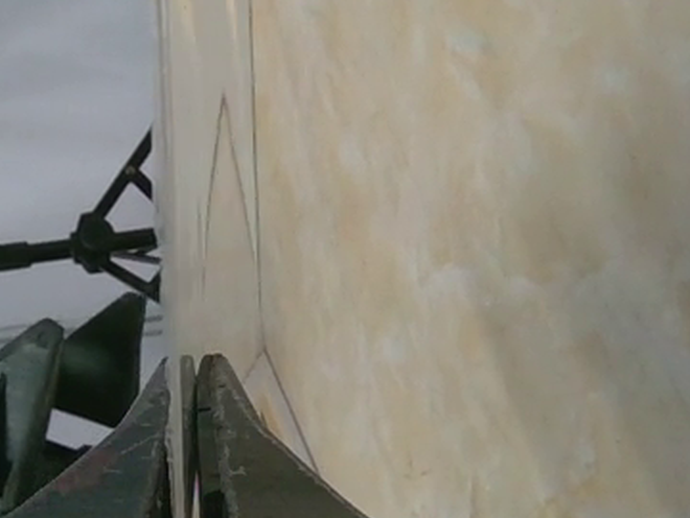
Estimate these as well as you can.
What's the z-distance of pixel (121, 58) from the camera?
65.4 cm
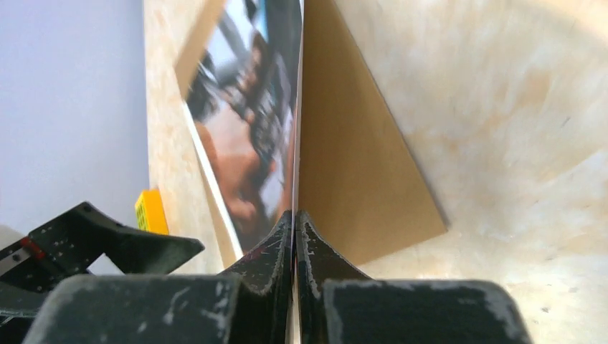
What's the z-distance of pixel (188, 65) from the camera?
47.0 cm
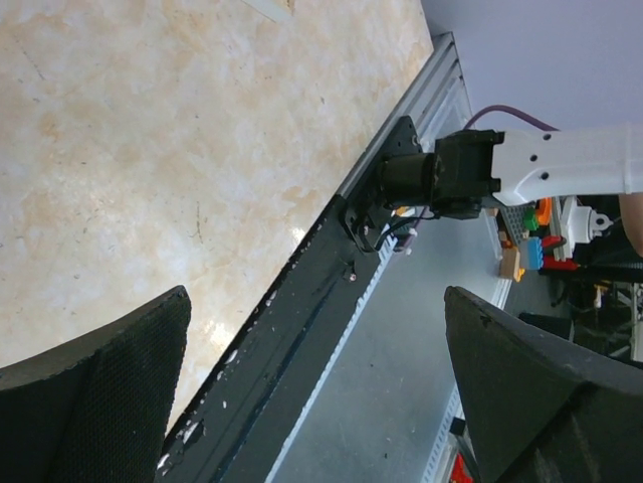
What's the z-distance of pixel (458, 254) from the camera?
75.1 cm
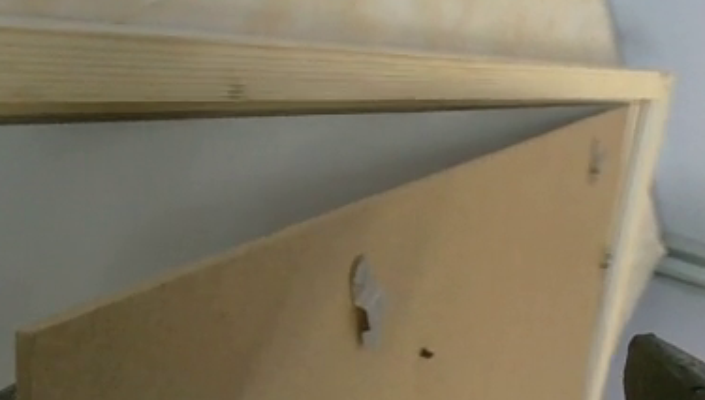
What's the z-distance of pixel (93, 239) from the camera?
21.1 cm
